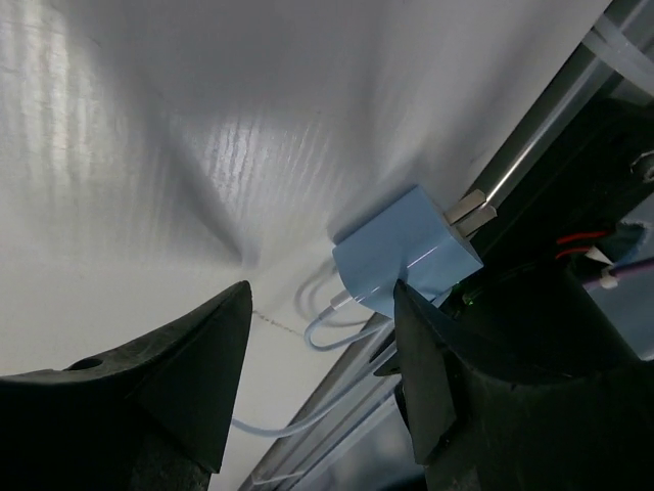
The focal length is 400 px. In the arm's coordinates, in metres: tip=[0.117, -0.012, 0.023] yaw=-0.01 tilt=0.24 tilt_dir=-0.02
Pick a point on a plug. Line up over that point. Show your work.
Plug: at (416, 244)
Going straight down, the gripper lands at: (310, 254)
Gap right in the picture ≈ 0.035 m
Gap up in the picture ≈ 0.017 m
Picture right, in the arm's axes = (cos(yaw), sin(yaw)) = (cos(-0.01), sin(-0.01)) = (1.000, -0.010)
Picture up, in the arm's axes = (-sin(yaw), cos(yaw)) = (0.010, 1.000)
Move = gap right × picture right + gap up × picture up = 0.035 × (1.000, -0.010) + 0.017 × (0.010, 1.000) = (0.035, 0.017) m
Target = tip + move = (0.117, -0.012) + (0.035, 0.017) = (0.152, 0.005) m
Distance to move = √(0.035² + 0.017²) = 0.039 m
Lined up to begin with (within 0.02 m)? 0.039 ≥ 0.02, so no
